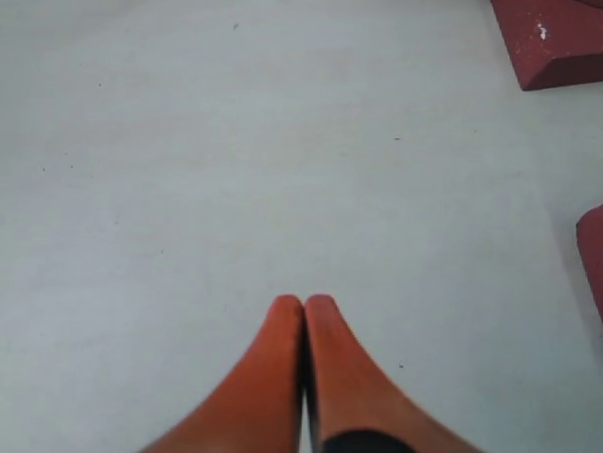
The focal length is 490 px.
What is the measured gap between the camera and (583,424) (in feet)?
1.209

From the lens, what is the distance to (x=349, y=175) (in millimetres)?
407

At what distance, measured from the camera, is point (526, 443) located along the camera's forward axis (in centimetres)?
36.1

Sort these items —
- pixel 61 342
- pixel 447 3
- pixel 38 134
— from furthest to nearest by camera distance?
pixel 447 3
pixel 38 134
pixel 61 342

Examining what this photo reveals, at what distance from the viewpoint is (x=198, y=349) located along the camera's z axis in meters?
0.360

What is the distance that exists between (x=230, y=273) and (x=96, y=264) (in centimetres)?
10.1

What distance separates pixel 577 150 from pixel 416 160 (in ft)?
0.476

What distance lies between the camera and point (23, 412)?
340mm

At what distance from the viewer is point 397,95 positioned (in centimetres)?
43.2

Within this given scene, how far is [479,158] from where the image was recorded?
0.421 m

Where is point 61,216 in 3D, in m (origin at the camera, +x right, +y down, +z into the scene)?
(-0.185, -0.008, 0.379)

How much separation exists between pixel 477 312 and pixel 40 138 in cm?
37.3

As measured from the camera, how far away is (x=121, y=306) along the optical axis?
1.196 feet

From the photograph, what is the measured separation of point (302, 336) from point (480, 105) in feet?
1.299

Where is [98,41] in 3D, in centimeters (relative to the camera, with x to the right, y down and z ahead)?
(-17.8, -16.2, 42.4)

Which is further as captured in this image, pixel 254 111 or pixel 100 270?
pixel 254 111

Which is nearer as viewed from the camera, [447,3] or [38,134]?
[38,134]

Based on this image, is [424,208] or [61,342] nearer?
[61,342]

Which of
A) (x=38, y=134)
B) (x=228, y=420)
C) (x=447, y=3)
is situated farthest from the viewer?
(x=447, y=3)

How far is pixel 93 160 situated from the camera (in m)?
0.394

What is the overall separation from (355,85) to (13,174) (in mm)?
291

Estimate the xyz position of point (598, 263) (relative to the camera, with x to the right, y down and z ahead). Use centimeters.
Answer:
(22.8, 2.8, 38.3)

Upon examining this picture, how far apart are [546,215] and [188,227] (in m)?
0.294
